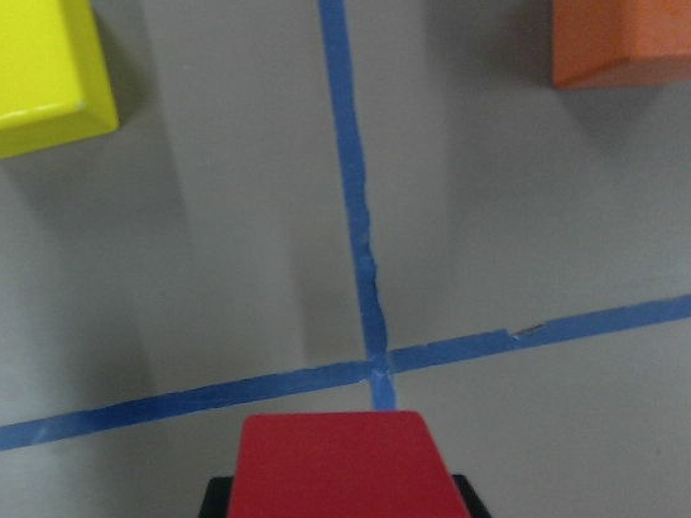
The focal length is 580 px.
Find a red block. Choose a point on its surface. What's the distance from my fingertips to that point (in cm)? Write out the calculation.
Where the fingertips would meet: at (335, 507), depth ≈ 16.0 cm
Red block: at (344, 498), depth ≈ 12.4 cm
Forward = object depth - fingertip depth = 12.4 - 16.0 = -3.6 cm
Right of the fingertips ≈ -0.1 cm
Down from the fingertips ≈ -1.5 cm
Distance = sqrt(forward^2 + right^2 + down^2) = sqrt((-3.6)^2 + (-0.1)^2 + (-1.5)^2) = 3.9 cm
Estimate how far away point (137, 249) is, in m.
0.215
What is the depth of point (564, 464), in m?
0.235
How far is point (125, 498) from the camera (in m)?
0.225
